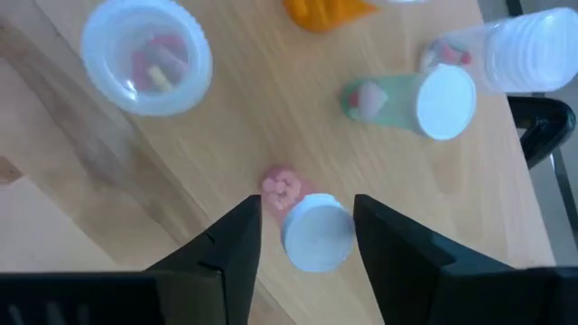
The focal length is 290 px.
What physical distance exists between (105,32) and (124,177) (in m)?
0.12

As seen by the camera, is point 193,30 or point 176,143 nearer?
point 193,30

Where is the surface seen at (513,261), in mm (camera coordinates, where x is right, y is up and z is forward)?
(175, -77, 226)

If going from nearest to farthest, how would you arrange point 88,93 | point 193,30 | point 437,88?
1. point 193,30
2. point 437,88
3. point 88,93

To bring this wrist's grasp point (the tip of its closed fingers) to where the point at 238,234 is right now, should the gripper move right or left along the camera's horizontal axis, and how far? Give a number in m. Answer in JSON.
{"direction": "left", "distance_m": 0.023}

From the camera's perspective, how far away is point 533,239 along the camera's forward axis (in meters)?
0.23

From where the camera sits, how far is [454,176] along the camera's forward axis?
0.19 meters

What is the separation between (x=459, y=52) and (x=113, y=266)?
0.762 feet

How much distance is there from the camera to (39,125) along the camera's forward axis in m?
0.16

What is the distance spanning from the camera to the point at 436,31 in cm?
16.5

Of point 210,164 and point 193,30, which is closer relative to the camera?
point 193,30

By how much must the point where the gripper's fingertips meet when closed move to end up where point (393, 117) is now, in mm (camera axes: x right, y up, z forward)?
(31, 36, 8)

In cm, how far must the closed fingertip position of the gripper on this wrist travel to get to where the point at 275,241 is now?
6.3

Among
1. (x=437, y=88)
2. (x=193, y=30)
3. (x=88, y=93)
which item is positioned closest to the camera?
(x=193, y=30)

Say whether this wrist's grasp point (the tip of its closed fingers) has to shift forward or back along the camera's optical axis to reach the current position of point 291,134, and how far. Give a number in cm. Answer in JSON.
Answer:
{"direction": "forward", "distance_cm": 4.5}

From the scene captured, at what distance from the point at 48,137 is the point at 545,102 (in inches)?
14.19

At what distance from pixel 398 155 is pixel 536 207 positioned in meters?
0.14

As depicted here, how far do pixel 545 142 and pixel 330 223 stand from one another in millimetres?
230

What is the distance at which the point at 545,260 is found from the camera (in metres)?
0.24

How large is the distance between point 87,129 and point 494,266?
193mm

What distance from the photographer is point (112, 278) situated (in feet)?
0.11

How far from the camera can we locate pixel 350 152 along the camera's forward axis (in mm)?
166

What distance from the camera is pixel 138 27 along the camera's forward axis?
2.86 inches

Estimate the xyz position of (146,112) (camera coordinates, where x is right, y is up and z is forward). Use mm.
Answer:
(-38, 13, 78)

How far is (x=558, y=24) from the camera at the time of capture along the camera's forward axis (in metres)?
0.11

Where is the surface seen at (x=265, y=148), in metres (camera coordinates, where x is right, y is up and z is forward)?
(-0.012, 0.007, 0.151)

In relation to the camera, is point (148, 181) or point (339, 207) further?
point (148, 181)
